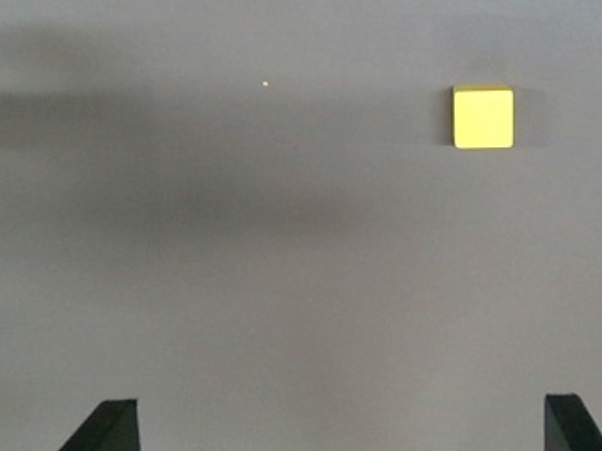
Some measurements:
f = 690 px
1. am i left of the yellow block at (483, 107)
yes
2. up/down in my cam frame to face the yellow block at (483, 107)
up
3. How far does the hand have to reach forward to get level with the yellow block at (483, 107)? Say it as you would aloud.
forty-three centimetres
